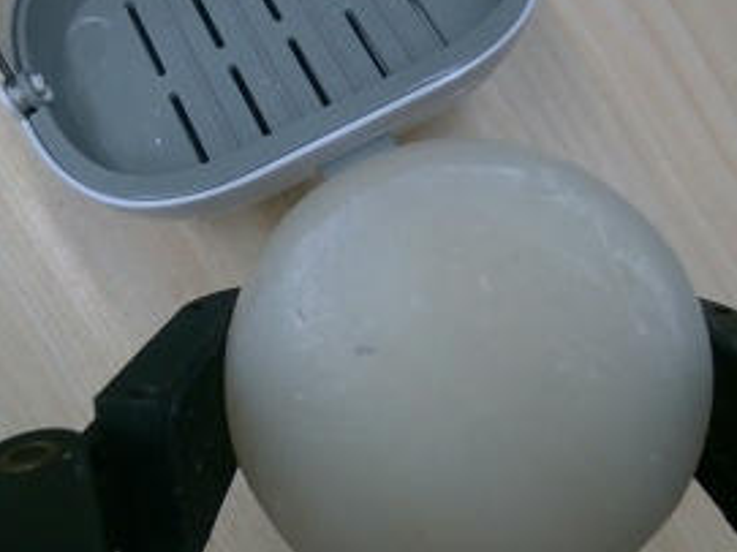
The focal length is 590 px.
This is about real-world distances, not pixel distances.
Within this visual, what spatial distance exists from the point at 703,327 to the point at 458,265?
0.112ft

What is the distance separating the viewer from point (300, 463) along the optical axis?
0.244 feet

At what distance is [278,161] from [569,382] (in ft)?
0.328

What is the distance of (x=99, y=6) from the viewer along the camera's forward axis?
0.161 m

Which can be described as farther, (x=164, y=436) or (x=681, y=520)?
(x=681, y=520)

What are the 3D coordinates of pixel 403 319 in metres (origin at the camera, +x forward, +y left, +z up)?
(0.071, -0.004, -0.005)

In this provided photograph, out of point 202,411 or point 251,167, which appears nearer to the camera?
point 202,411

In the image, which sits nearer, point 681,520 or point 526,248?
point 526,248

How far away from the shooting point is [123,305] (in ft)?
0.597

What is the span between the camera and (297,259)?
74mm

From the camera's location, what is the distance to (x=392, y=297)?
7.1cm

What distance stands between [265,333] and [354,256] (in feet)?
0.049

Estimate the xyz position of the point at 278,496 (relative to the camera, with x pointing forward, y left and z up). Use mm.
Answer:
(77, 12, -29)

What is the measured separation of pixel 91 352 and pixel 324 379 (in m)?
0.134

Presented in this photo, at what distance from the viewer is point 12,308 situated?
18.1cm

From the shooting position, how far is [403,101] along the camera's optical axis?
15.3 cm

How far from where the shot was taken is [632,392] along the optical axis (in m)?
0.071

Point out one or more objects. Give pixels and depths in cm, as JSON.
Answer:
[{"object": "round cream-white soap bar", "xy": [471, 373], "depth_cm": 7.0}, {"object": "dish", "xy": [259, 58], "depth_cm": 16.0}]
